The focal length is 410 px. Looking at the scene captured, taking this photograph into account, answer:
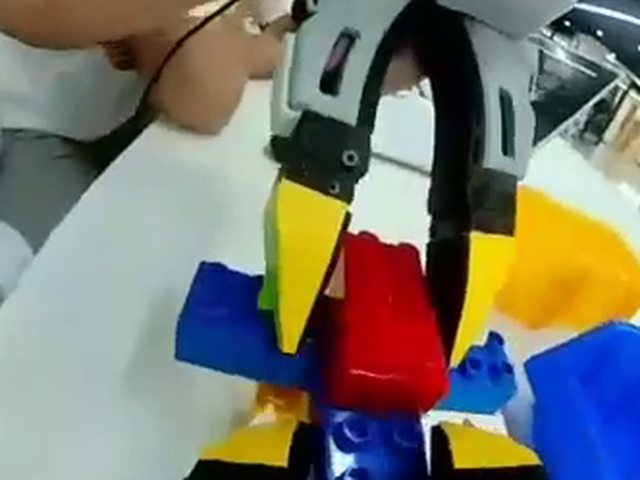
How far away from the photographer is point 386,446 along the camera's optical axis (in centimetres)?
10.0

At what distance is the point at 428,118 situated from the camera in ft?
2.161

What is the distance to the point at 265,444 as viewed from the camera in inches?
3.49

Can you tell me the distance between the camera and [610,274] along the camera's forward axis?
0.267m

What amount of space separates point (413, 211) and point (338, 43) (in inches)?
11.65

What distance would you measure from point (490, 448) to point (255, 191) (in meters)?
0.282

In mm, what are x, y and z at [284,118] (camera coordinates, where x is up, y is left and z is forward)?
(36, 11, 116)

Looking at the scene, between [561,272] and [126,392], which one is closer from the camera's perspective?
[126,392]

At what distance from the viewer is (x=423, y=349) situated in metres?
0.111

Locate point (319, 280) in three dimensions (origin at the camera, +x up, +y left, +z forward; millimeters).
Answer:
(-11, 0, 112)

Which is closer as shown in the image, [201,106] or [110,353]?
[110,353]

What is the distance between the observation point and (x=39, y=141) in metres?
0.469

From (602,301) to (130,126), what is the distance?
0.640 metres

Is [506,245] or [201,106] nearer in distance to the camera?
[506,245]

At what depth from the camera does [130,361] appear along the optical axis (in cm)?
18.0

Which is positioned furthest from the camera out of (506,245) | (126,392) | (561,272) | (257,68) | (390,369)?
(257,68)

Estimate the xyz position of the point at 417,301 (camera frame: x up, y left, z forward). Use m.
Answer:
(-0.020, -0.031, 0.127)

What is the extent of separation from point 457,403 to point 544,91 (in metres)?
0.540

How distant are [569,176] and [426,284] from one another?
0.930 m

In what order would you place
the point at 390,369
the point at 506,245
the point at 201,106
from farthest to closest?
the point at 201,106, the point at 506,245, the point at 390,369

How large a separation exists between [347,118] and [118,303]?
6.47 inches

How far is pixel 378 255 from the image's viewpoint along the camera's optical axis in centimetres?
14.1

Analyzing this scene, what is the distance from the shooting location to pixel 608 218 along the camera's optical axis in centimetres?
69.5
